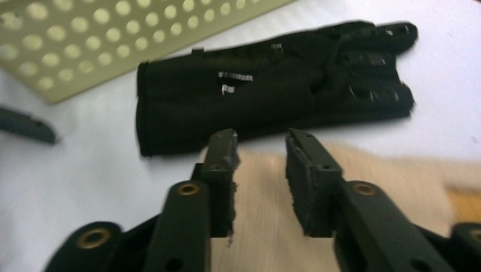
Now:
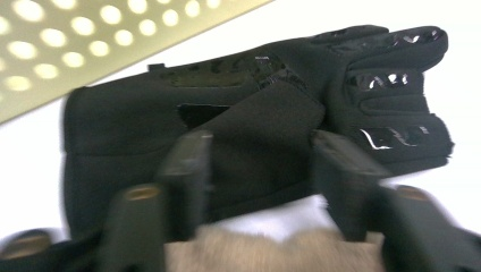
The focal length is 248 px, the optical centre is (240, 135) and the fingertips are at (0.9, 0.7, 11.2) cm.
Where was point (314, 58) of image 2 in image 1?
[316, 44]
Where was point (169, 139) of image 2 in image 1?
[208, 96]
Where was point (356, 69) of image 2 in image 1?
[347, 50]
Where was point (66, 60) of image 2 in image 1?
[136, 44]
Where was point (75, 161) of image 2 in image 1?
[145, 103]
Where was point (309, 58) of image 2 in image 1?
[311, 44]
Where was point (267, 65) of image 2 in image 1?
[279, 49]
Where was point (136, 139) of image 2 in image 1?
[185, 95]
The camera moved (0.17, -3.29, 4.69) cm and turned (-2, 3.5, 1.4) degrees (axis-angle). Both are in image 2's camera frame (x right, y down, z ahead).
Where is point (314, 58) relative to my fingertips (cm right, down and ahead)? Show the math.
Match in image 1: (316, 44)
Lens distortion: small
Corrected for the turn = (316, 44) rotated by (2, -3.5, -1.4) degrees = (298, 34)
Disparity in y = 34 − 58 = -24 px
Pixels from centre = 34 − 135 = -101 px
Depth = (focal length × move down − pixels from centre × move ahead) / disparity = (248 × (-3.29) − (-101) × 4.69) / (-24) = (-815.92 − (-473.69)) / (-24) = -342.23 / (-24) = 14.3 cm
Right of the camera = (x − centre x) × depth / focal length = (314 − 240) × 14.3 / 248 = 4.3 cm
Down from the camera = (y − centre y) × depth / focal length = (58 − 135) × 14.3 / 248 = -4.4 cm
Offset = (right, down, depth) − fingertips = (4.3, -4.4, 14.3) − (0.9, 0.7, 11.2) = (3.4, -5.1, 3.1) cm
Between the fingers? no
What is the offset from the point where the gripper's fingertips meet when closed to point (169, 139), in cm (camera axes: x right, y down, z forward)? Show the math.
Match in image 1: (208, 96)
Lens distortion: small
Corrected for the turn = (208, 96) rotated by (2, -3.5, -1.4) degrees = (191, 88)
Disparity in y = 88 − 139 = -51 px
Pixels from centre = 88 − 135 = -47 px
Depth = (focal length × move down − pixels from centre × move ahead) / disparity = (248 × (-3.29) − (-47) × 4.69) / (-51) = (-815.92 − (-220.43)) / (-51) = -595.49 / (-51) = 11.7 cm
Right of the camera = (x − centre x) × depth / focal length = (169 − 240) × 11.7 / 248 = -3.3 cm
Down from the camera = (y − centre y) × depth / focal length = (139 − 135) × 11.7 / 248 = 0.2 cm
Offset = (right, down, depth) − fingertips = (-3.3, 0.2, 11.7) − (0.9, 0.7, 11.2) = (-4.2, -0.5, 0.5) cm
Between the fingers? maybe
